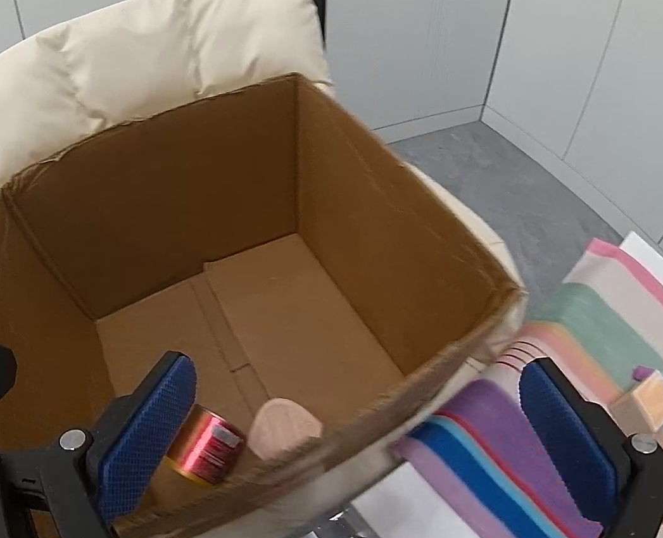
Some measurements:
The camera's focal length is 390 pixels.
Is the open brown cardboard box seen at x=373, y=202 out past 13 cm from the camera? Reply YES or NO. YES
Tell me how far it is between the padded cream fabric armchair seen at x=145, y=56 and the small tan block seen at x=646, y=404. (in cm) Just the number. 66.6
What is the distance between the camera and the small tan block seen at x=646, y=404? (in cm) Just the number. 25.9
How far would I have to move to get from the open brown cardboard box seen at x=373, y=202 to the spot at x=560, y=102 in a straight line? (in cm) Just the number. 120.2
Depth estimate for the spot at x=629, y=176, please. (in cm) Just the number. 95.7
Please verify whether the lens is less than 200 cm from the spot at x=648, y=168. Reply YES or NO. YES
